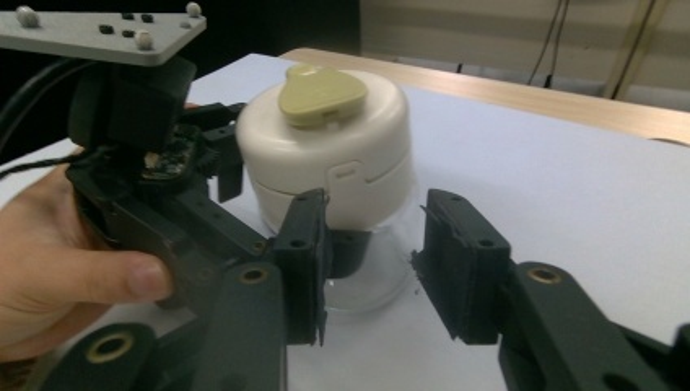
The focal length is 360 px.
**Question:** Which sits in front relative to the camera, the container at (326, 147) or point (599, 188)?
**Answer:** container at (326, 147)

**Question:** Which sits in front relative to the camera, point (28, 207) or point (300, 41)?
**Answer:** point (28, 207)

**Question:** Which sits in front relative to the camera, point (184, 264) or point (427, 149)?
**Answer:** point (184, 264)

